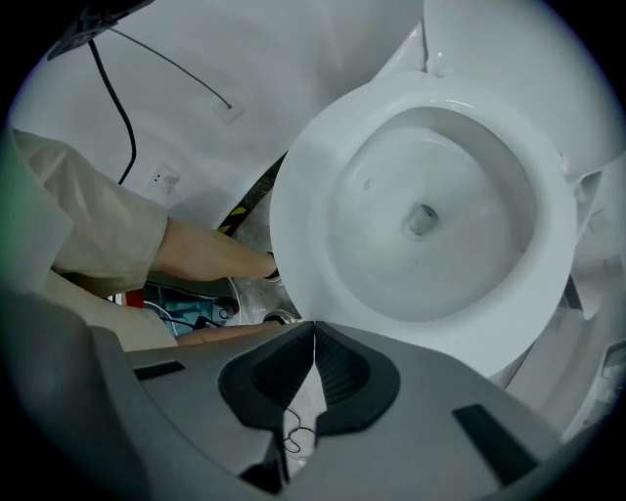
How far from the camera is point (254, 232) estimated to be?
0.68m

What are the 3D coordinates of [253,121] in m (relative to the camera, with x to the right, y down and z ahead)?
(-0.231, -0.481, 0.435)

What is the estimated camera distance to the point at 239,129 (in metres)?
0.42

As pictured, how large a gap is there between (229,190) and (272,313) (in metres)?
0.53

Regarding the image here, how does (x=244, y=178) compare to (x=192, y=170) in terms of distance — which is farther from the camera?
(x=244, y=178)

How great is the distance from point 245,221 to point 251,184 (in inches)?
7.51

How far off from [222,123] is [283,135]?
0.867 feet

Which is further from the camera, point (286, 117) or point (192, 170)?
point (286, 117)

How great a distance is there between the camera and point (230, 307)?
57.5cm

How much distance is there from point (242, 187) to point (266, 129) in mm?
267

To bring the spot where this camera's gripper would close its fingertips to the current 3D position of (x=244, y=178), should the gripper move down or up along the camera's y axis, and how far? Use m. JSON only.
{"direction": "up", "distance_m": 0.357}

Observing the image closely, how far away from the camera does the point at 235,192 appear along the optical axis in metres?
0.58

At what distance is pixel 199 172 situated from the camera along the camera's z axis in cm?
42.7

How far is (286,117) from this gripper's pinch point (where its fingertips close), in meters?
0.73

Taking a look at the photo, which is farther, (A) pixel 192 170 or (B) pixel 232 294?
(B) pixel 232 294

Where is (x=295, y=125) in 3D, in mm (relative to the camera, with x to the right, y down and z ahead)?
(-86, -556, 553)

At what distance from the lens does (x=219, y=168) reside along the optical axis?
0.47 metres

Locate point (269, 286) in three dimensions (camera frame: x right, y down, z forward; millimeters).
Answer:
(-189, 157, 591)

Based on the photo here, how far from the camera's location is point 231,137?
1.392 feet

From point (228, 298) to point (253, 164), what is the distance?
608mm

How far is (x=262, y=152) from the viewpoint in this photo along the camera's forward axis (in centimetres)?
54.7

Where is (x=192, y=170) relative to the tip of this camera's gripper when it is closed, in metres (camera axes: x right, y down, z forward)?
(-0.434, -0.333, 0.298)

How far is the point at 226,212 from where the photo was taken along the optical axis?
61.3 centimetres

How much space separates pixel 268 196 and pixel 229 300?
0.53m
